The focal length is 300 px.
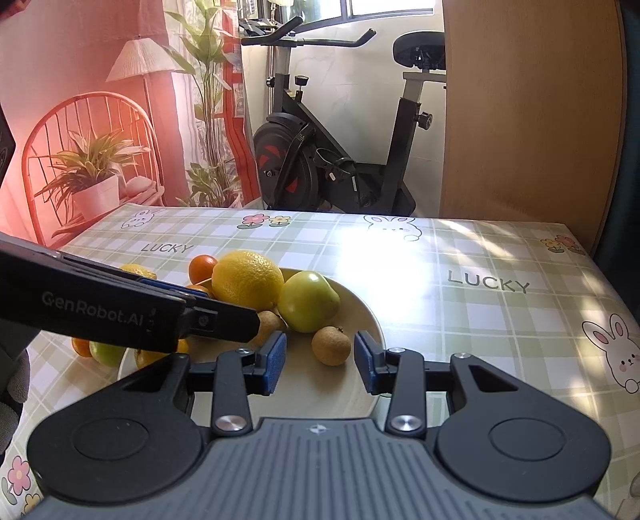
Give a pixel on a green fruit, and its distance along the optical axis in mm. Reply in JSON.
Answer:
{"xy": [106, 353], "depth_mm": 187}

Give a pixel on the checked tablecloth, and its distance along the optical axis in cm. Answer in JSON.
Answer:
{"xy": [480, 303], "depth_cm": 23.6}

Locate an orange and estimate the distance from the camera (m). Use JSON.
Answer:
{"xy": [80, 346], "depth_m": 0.196}

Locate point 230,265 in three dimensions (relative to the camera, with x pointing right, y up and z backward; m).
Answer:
(-0.066, -0.001, -0.223)

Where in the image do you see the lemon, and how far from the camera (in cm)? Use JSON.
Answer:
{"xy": [247, 280], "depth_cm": 21.5}

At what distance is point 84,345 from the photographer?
198mm

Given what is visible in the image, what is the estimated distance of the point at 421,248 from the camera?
1.051 ft

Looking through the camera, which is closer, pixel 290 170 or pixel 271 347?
pixel 271 347

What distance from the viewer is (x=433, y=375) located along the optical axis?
8.5 centimetres

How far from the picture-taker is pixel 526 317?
0.213m

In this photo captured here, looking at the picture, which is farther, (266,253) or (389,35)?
(389,35)

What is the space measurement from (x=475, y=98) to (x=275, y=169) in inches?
38.54

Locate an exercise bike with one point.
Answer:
(340, 159)

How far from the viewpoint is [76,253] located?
39.7cm

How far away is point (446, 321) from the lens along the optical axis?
22.6 cm

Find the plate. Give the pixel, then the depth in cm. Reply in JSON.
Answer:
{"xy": [371, 315], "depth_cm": 20.3}

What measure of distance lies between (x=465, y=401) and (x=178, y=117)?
0.950 metres

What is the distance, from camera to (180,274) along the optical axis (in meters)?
0.318

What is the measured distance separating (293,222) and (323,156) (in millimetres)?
496

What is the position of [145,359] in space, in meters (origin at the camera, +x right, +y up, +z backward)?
(-0.114, -0.063, -0.168)

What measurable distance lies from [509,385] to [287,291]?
171 mm

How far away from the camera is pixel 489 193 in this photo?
17.02 inches
